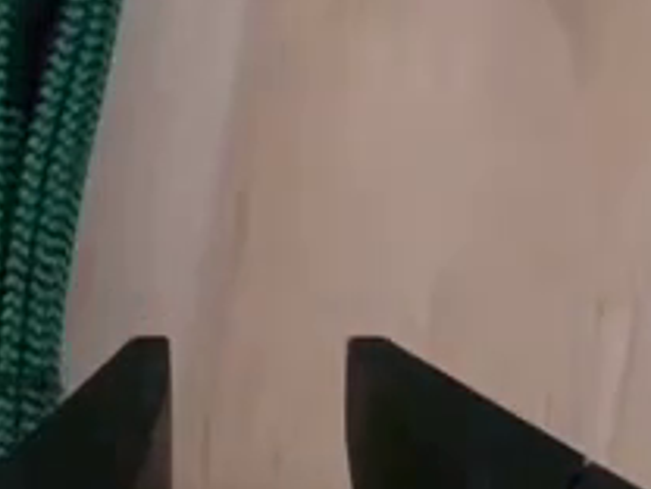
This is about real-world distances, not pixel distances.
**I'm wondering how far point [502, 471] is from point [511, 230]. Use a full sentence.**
The vector from point [511, 230] to point [502, 471] has a length of 119 mm.

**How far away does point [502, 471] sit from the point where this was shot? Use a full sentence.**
The camera sees point [502, 471] at a depth of 77 mm.

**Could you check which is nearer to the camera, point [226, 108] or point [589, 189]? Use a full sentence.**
Comparing point [226, 108] with point [589, 189], the nearer to the camera is point [226, 108].

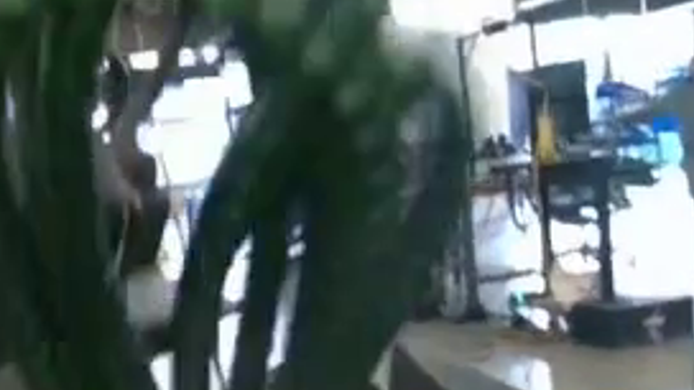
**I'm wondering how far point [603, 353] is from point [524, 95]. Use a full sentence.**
The vector from point [524, 95] to point [603, 353] has a length of 1444 mm.

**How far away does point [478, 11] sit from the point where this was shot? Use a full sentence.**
The camera sees point [478, 11] at a depth of 5105 mm.

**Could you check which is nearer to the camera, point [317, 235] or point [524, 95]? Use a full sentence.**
Comparing point [317, 235] with point [524, 95], the nearer to the camera is point [317, 235].

